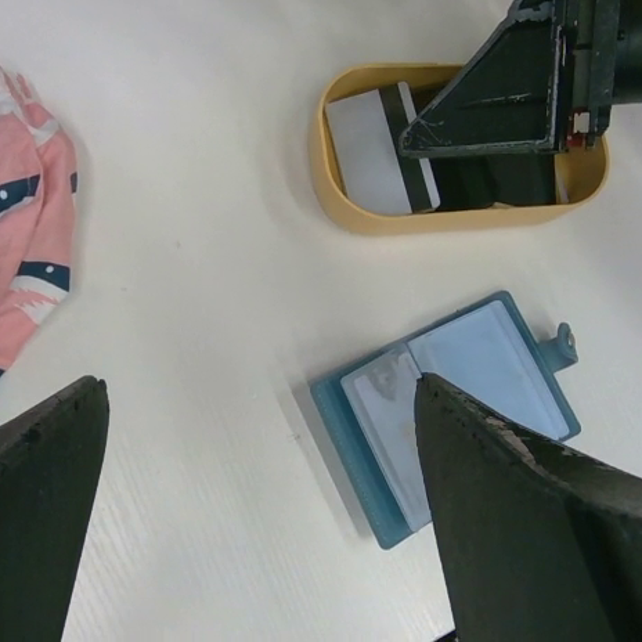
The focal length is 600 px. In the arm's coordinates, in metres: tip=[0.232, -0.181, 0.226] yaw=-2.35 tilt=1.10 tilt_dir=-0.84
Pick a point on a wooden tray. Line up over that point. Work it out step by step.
Wooden tray: pixel (444, 219)
Spot straight below the gripper: (218, 420)
Gap right in the picture ≈ 0.138 m
Gap up in the picture ≈ 0.122 m
Picture right, in the arm's axes = (cos(yaw), sin(yaw)) = (cos(-2.35), sin(-2.35)) = (-0.703, -0.711)
Picture up, in the arm's axes = (-sin(yaw), cos(yaw)) = (0.711, -0.703)
Move = gap right * picture right + gap up * picture up = 0.138 * (-0.703, -0.711) + 0.122 * (0.711, -0.703) = (-0.010, -0.184) m
New position = tip + move = (0.232, -0.181) + (-0.010, -0.184) = (0.222, -0.365) m
Length of the move = sqrt((-0.010)^2 + (-0.184)^2) = 0.184 m
Lined up already (within 0.02 m)? 0.184 >= 0.02, so no
